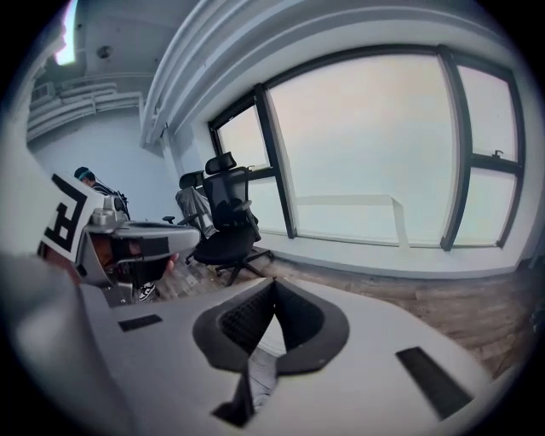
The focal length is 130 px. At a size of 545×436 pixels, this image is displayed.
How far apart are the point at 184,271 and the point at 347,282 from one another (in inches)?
77.62

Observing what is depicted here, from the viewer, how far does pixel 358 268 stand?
0.930 meters

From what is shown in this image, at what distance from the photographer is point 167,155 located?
1.629m

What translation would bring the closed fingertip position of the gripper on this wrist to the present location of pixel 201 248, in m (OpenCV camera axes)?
(-0.647, 0.264, 0.945)

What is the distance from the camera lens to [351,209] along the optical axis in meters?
1.130

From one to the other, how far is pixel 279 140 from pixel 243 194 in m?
0.661

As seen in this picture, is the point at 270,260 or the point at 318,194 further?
the point at 270,260

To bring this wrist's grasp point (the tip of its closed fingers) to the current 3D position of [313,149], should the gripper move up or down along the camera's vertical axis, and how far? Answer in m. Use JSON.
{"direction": "up", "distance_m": 0.648}

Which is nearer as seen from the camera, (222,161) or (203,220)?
(222,161)

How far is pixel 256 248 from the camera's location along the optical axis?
1549 millimetres

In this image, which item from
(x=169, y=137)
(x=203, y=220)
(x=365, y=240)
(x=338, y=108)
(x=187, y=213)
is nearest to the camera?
(x=338, y=108)

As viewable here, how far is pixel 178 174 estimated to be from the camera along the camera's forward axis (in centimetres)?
180.9

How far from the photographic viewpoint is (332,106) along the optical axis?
2.732 feet

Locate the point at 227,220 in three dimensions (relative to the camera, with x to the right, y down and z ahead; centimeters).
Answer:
(-48.2, 7.1, 130.4)

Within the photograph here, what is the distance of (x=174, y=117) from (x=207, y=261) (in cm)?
204.3

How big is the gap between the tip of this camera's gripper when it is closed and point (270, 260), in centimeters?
139.2

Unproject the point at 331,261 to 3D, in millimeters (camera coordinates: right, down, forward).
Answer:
(529, 435, 1070)

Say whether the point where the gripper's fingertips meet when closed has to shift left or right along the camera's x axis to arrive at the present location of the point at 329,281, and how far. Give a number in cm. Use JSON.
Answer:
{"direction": "right", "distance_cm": 48.6}

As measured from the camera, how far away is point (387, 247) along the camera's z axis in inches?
38.44

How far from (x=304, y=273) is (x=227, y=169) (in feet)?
4.177

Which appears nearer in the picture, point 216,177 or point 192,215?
point 192,215

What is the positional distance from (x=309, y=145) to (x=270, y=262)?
4.187ft

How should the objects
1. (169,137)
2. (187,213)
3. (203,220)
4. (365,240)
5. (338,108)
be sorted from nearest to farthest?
(338,108), (365,240), (187,213), (203,220), (169,137)

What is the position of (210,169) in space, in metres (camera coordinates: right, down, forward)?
(-0.662, -0.468, 1.235)

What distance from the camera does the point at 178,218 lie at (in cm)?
217.9

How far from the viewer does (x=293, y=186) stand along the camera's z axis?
1.373 meters

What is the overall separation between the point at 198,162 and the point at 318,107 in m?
1.594
